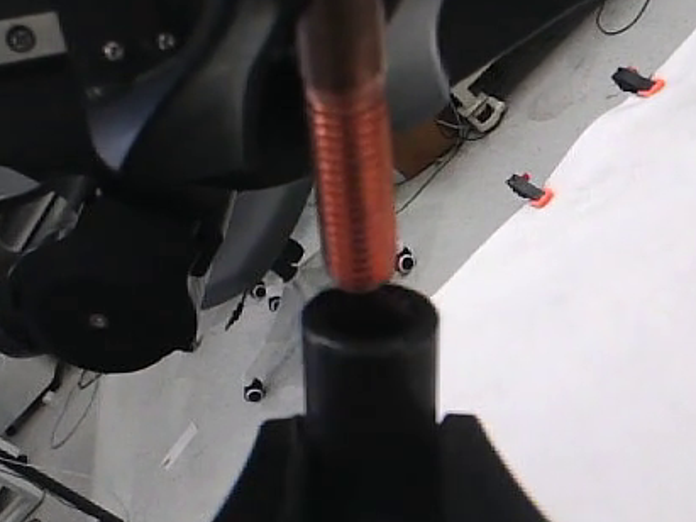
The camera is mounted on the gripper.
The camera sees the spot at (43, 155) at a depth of 16.7 cm.
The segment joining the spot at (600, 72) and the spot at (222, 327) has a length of 154.5 cm.
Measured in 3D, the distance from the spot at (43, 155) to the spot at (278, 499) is 10.2 cm.
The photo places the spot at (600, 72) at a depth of 219.5 cm.
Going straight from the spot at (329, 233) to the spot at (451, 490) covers 3.3 cm.
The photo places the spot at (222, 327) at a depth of 297.4 cm.
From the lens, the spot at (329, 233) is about 10.1 cm away.
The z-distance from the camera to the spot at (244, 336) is 280.0 cm.
